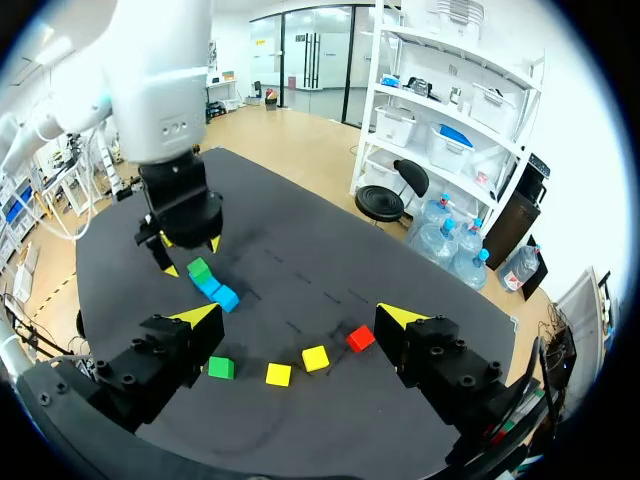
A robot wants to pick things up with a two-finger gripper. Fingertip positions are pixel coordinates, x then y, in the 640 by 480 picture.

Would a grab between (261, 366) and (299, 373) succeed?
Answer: Yes

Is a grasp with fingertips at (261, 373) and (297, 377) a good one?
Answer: Yes

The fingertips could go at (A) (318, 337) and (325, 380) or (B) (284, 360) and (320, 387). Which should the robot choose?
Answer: A

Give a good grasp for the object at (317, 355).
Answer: [[296, 365], [330, 355]]

